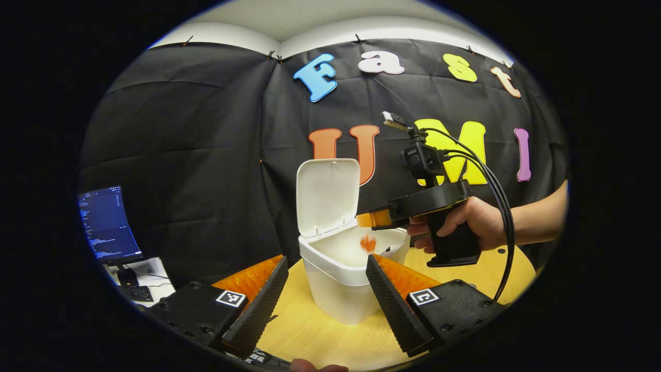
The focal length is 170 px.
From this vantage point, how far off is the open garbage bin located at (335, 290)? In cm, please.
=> 24.9 cm
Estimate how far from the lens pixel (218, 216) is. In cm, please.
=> 61.7 cm
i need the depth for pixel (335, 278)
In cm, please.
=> 23.0 cm
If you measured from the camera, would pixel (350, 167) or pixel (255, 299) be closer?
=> pixel (255, 299)
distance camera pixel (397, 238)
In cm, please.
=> 34.4 cm
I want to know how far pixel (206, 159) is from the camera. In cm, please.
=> 55.9 cm
